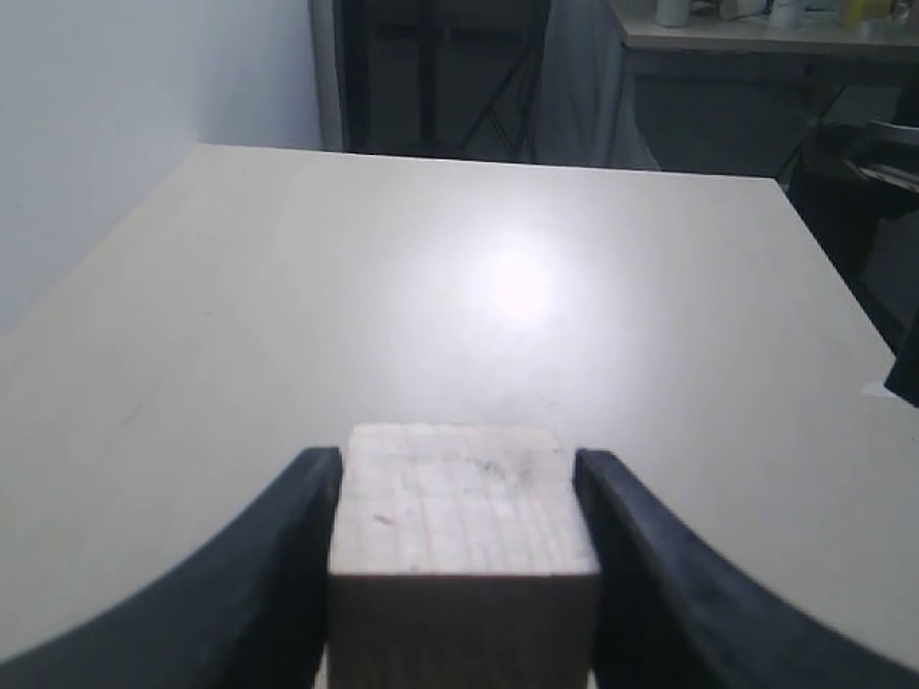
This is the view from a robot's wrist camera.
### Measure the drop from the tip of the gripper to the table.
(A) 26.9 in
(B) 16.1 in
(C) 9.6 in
(C) 9.6 in

